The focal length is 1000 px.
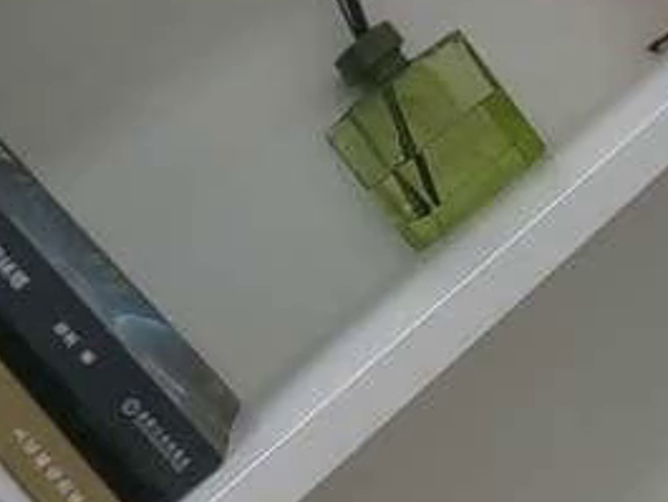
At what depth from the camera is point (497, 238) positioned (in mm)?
376

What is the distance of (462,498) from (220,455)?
26.2 centimetres

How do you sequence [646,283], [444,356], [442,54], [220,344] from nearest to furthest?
[444,356] → [220,344] → [442,54] → [646,283]

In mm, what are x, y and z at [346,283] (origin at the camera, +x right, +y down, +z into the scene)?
(7, 20, 576)

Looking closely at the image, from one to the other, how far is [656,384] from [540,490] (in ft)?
0.362

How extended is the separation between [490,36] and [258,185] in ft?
0.634

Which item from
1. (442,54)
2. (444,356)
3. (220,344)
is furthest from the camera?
(442,54)

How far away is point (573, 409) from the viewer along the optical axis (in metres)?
0.605

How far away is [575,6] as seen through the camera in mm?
683

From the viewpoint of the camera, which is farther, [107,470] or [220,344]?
[220,344]

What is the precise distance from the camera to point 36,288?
33.5 centimetres

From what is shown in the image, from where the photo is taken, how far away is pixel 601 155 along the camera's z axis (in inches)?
15.01

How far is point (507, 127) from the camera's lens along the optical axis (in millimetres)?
590

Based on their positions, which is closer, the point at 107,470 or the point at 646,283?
the point at 107,470

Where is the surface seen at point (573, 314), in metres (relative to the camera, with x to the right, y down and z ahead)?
(0.150, 0.040, 0.621)

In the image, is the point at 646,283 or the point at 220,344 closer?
the point at 220,344

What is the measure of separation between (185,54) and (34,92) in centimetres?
8.8

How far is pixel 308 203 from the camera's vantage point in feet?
1.910

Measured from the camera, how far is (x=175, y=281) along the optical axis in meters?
0.542

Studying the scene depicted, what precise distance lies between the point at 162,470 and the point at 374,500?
0.791 feet

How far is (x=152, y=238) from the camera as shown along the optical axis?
0.544 metres

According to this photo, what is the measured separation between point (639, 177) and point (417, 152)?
0.221m

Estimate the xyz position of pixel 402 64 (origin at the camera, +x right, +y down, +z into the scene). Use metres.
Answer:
(0.040, -0.107, 0.587)
